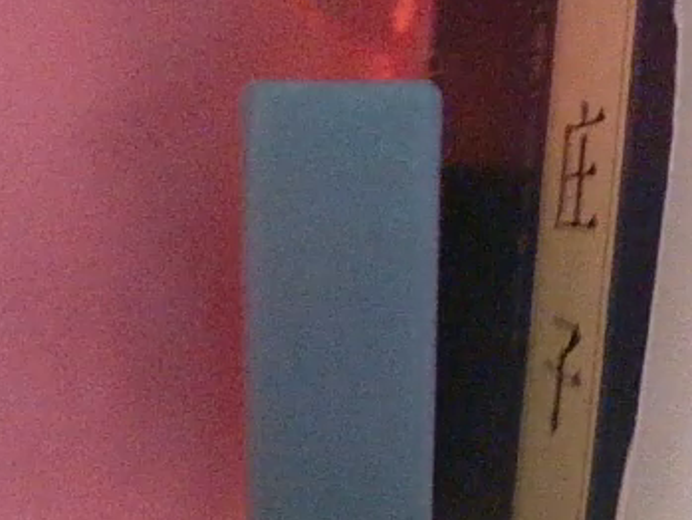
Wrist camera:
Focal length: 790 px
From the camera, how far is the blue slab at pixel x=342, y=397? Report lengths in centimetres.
~5.5 cm
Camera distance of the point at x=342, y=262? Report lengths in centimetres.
~5.5 cm
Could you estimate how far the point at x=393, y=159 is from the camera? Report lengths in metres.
~0.055 m
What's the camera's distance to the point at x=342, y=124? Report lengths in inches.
~2.1 in
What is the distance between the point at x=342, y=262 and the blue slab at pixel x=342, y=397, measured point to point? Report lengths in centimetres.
~1.0 cm
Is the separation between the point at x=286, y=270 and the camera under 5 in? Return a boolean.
true
